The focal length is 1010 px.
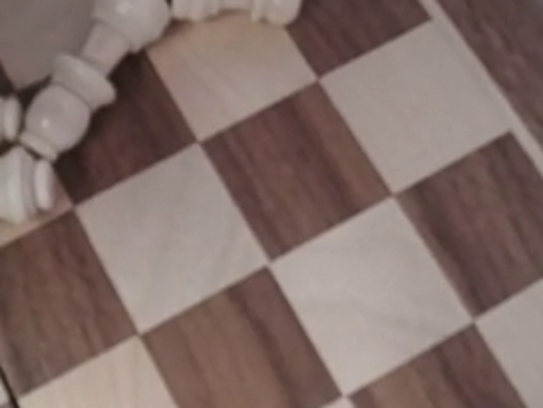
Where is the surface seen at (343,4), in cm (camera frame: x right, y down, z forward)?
(1.6, -4.4, 22.5)

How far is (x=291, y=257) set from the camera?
0.206m

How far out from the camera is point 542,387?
0.198m

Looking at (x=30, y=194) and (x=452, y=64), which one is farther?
(x=452, y=64)

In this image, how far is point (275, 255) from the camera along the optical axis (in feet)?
0.677

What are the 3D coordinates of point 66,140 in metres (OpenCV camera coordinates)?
(-0.042, -0.013, 0.204)

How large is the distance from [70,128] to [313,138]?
0.051 meters

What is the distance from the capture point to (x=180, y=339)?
0.201m

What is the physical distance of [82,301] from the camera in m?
0.203

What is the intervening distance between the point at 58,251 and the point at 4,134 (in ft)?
0.088

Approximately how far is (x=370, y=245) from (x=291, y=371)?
30 millimetres

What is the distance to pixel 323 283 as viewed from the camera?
20.5 cm

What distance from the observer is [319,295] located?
20.4 cm

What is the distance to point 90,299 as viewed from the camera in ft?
0.667

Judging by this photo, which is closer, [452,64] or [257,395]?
[257,395]

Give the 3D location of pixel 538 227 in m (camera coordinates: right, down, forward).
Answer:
(0.055, 0.005, 0.209)

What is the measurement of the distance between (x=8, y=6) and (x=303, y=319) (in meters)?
0.098

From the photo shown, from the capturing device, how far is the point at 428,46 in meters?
0.222

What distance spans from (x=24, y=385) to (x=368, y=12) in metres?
0.109
